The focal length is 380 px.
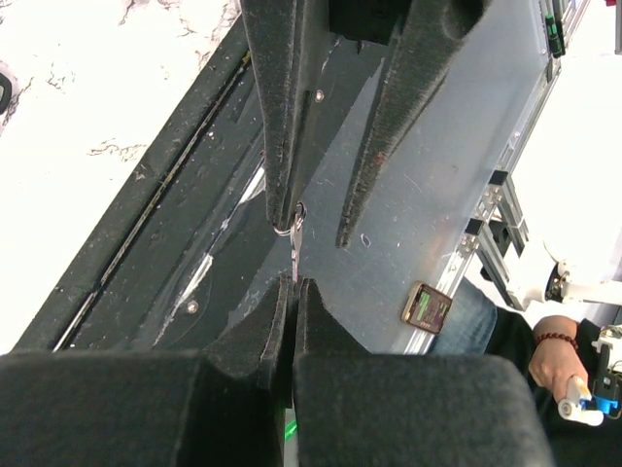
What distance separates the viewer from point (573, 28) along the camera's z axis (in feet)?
2.74

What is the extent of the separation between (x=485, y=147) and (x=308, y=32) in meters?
0.66

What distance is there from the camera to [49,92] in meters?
0.24

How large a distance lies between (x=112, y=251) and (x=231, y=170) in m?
0.12

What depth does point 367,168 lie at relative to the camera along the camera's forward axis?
0.373 ft

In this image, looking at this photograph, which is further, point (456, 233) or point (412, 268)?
point (456, 233)

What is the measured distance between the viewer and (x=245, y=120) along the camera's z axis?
1.118 feet

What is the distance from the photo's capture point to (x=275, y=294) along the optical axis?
4.77 inches

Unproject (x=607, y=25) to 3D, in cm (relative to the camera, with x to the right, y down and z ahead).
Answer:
(83.2, -60.1, 107.0)

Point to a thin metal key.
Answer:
(295,255)

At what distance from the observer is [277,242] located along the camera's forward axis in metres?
0.40

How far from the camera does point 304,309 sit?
10.7 centimetres

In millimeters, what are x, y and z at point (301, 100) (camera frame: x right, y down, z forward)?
(-4, -41, 115)

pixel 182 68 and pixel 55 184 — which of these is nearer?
pixel 55 184

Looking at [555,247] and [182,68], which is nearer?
[182,68]

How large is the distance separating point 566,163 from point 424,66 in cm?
115.6

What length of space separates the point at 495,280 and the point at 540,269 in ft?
0.40

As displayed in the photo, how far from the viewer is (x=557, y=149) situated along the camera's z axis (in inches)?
37.57
